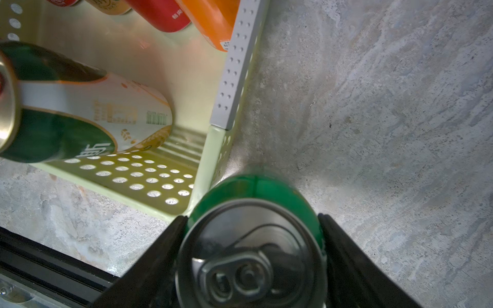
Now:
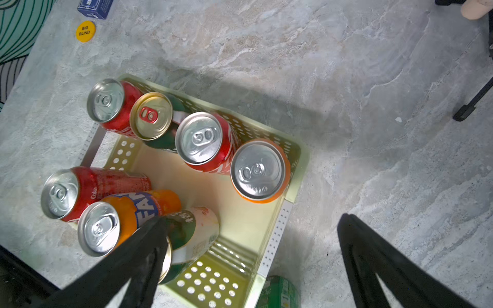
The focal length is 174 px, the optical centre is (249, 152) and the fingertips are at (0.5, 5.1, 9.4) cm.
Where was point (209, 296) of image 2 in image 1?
[151, 186]
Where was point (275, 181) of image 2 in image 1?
out of view
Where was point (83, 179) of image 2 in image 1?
out of view
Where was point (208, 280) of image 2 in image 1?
[156, 174]
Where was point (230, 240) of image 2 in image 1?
[191, 129]
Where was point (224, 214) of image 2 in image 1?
[179, 96]
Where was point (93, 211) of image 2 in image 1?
out of view
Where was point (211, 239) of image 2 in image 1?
[154, 121]
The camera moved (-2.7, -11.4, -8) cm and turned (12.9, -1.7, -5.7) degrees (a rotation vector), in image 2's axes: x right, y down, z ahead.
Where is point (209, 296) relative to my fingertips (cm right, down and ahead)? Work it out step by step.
In image 1: (151, 186)
Lens distortion: small, but non-square pixels can throw off triangulation
Depth ~ 21.4 cm
Right of the camera ~ -5.0 cm
Down from the camera ~ 16.6 cm
Offset = (right, down, depth) - fingertips = (-5.0, 16.6, 21.4) - (0.5, 5.1, 9.4) = (-5.5, 11.5, 12.0) cm
If I closed now, would that point be between the fingertips? no
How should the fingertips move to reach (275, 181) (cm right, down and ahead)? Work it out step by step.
In image 1: out of view, so can't triangulate
Depth ~ 17.0 cm
Right of the camera = (x - centre x) * depth / focal length = (275 - 249) * 17.0 / 174 = 2.5 cm
Down from the camera = (y - centre y) * depth / focal length = (181 - 152) * 17.0 / 174 = 2.8 cm
Offset = (right, down, depth) - fingertips = (2.5, 2.8, 17.0) - (0.5, 5.1, 9.4) = (2.0, -2.3, 7.6) cm
If I closed now, would that point be between the fingertips? no
